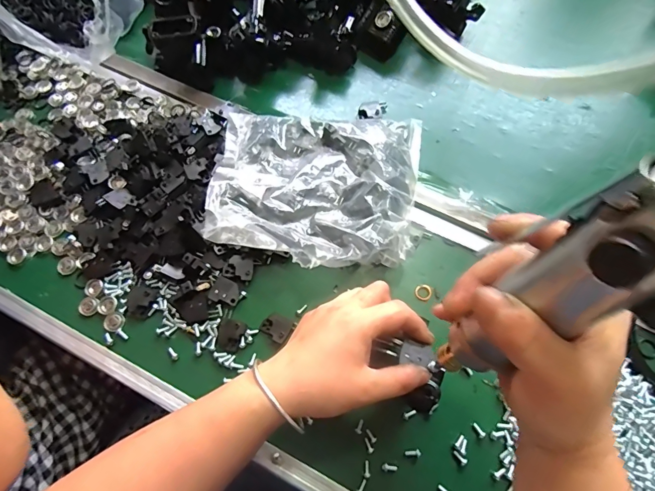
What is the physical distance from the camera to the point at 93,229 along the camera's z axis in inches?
15.70

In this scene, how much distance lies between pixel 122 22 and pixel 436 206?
0.41 m

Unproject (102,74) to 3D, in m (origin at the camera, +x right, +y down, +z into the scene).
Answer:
(-0.262, -0.199, 0.461)

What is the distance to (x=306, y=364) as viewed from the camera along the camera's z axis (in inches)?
10.68

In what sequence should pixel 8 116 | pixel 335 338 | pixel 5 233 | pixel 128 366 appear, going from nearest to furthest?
1. pixel 335 338
2. pixel 128 366
3. pixel 5 233
4. pixel 8 116

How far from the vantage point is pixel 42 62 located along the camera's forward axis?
477mm

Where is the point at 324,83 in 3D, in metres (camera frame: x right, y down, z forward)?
(-0.003, -0.200, 0.488)

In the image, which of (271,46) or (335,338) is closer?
(335,338)

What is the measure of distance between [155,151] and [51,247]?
0.14 metres

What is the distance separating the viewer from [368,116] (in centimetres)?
44.5

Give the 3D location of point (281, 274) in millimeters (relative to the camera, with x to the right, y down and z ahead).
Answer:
(-45, 28, 390)

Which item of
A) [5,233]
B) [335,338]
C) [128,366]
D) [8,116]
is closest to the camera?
[335,338]

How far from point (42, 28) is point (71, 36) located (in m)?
0.03

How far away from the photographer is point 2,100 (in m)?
0.46

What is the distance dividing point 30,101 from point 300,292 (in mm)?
395

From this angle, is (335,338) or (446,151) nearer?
(335,338)

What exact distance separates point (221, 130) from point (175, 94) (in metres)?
0.09

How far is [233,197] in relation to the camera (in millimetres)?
355

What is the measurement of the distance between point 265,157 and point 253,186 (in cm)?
4.8

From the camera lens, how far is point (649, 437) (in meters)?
0.34

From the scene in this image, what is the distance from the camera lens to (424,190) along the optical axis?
405 millimetres

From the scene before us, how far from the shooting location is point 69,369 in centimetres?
44.5

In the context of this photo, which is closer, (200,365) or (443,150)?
(200,365)
